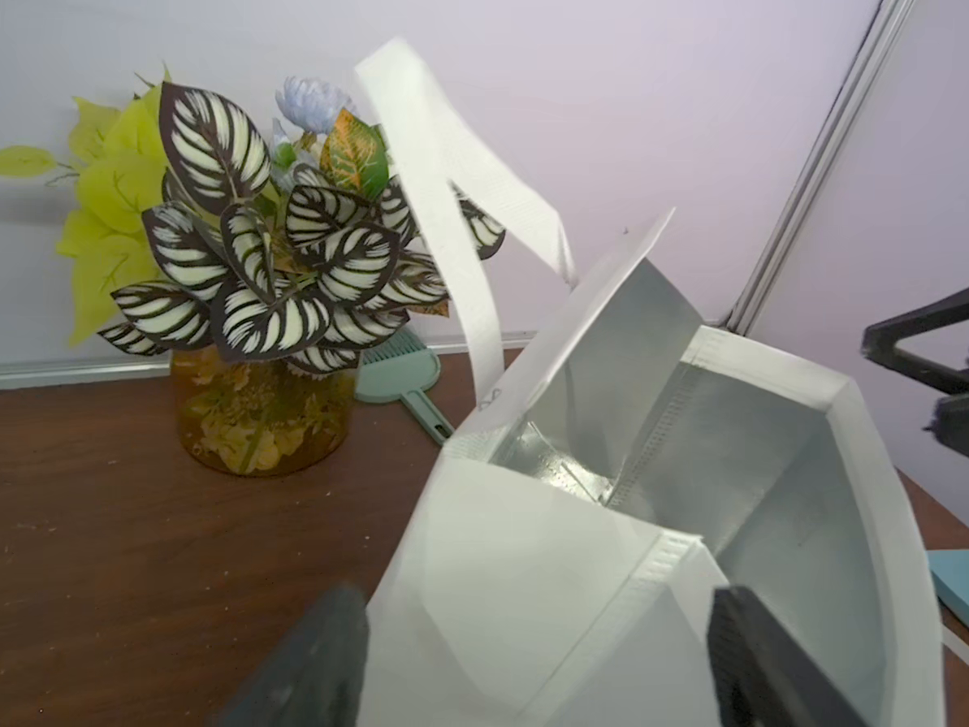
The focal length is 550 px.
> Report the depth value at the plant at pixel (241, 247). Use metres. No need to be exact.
The plant at pixel (241, 247) lies at roughly 0.27 m from the camera.
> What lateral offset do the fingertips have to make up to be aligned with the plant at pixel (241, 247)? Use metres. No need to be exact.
In the left-right direction, the plant at pixel (241, 247) is displaced from the claw by 0.15 m to the left.
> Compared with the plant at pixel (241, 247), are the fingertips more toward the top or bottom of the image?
The fingertips are closer to the bottom edge than the plant at pixel (241, 247).
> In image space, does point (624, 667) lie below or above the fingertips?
In the image, point (624, 667) is below the fingertips.
